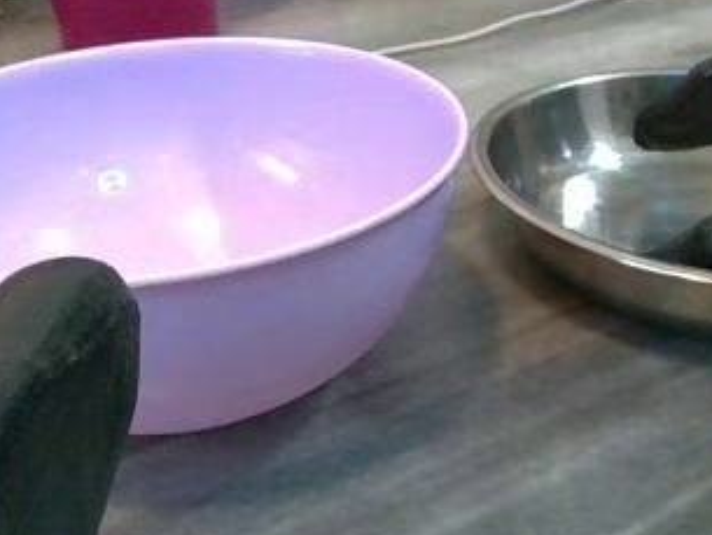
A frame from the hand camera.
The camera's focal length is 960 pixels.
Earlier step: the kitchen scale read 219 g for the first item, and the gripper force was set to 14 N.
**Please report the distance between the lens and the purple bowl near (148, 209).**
27.1 centimeters.

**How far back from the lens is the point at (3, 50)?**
50.0 centimeters.

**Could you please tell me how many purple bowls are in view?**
One purple bowl.

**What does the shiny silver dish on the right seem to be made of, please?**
Metal, probably stainless steel.

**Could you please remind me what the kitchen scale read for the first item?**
219 g.

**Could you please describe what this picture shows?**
A glossy purple bowl and a shiny metal dish sit on a grey, streaked surface, with dark gripper fingers at the edges, a pale cord and part of a dark pink object behind.

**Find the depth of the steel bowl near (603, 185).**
30.0 centimeters.

